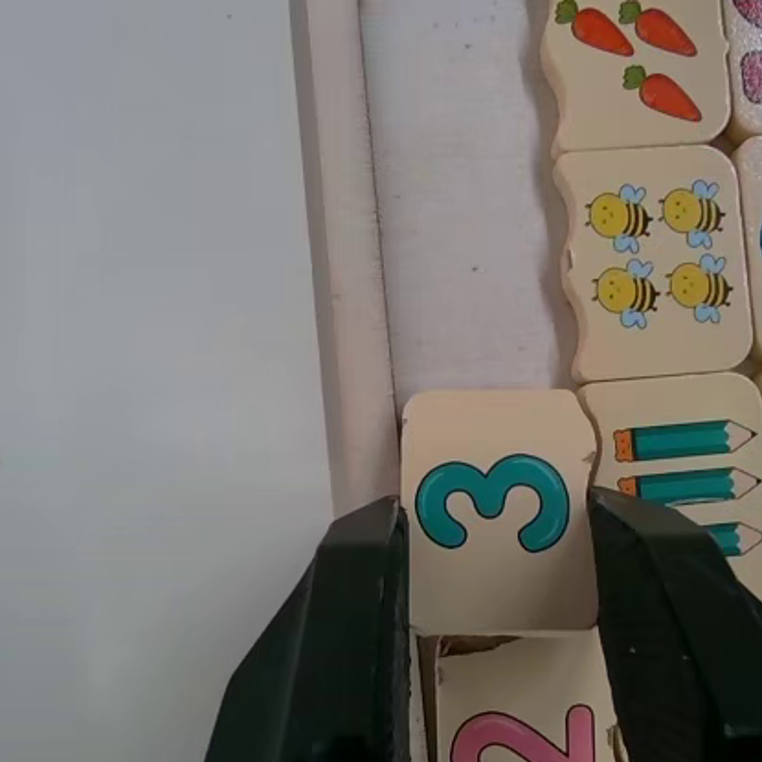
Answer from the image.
Q: What would you say the width of the bee picture tile @ [652, 267] is in inches?
A: 1.1 in
Q: Say the depth of the bee picture tile @ [652, 267]. Give it in inches.
A: 4.3 in
